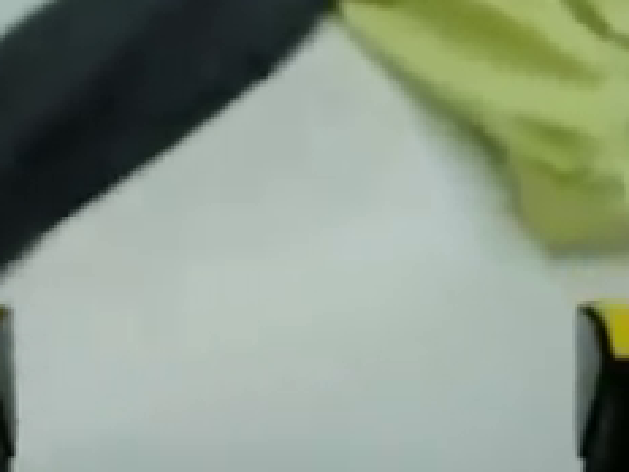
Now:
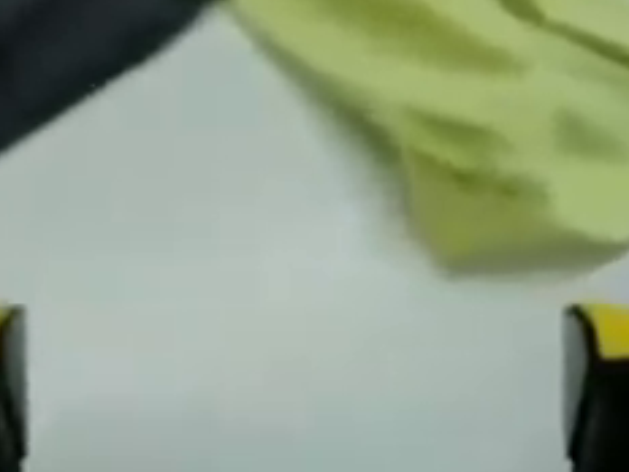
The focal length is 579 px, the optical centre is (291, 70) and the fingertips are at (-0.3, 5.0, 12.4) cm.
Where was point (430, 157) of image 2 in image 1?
[535, 160]
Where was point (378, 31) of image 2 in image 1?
[470, 42]
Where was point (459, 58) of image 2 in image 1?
[542, 68]
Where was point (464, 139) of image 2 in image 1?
[563, 144]
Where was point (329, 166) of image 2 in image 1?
[442, 170]
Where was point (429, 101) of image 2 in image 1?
[529, 110]
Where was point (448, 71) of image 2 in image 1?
[533, 80]
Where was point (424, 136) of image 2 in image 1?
[529, 142]
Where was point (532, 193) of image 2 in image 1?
[615, 191]
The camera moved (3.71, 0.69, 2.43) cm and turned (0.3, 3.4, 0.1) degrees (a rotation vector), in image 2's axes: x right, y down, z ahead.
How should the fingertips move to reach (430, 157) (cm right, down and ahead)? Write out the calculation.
In image 1: (535, 160)
Lens distortion: too large to triangulate
Estimated depth ≈ 20.0 cm
Right of the camera ≈ 5.0 cm
Down from the camera ≈ 3.1 cm
From the fingertips = (right, down, depth) - fingertips = (5.0, 3.1, 20.0) - (-0.3, 5.0, 12.4) = (5.3, -1.9, 7.6) cm
Between the fingers? no
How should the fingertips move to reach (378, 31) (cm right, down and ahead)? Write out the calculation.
In image 1: (470, 42)
Lens distortion: too large to triangulate
Estimated depth ≈ 27.8 cm
Right of the camera = (x - centre x) * depth / focal length = (378 - 291) * 27.8 / 579 = 4.2 cm
Down from the camera = (y - centre y) * depth / focal length = (31 - 70) * 27.8 / 579 = -1.9 cm
From the fingertips = (right, down, depth) - fingertips = (4.2, -1.9, 27.8) - (-0.3, 5.0, 12.4) = (4.5, -6.9, 15.4) cm
Between the fingers? no
